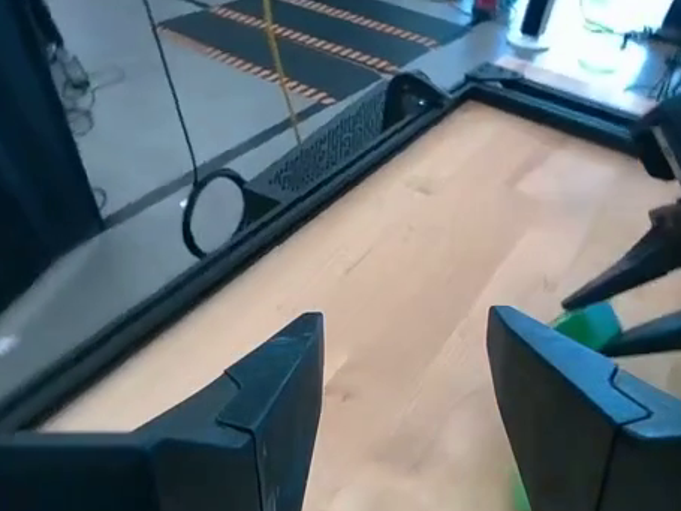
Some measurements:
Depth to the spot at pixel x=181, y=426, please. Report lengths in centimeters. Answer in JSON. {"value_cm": 6.2}
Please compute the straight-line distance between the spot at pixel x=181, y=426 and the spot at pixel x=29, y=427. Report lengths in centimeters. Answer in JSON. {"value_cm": 28.3}
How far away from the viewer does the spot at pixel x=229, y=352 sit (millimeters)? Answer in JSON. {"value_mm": 331}
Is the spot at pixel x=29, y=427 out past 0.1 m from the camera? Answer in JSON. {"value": true}
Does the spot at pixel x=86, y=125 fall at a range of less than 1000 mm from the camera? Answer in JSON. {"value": false}
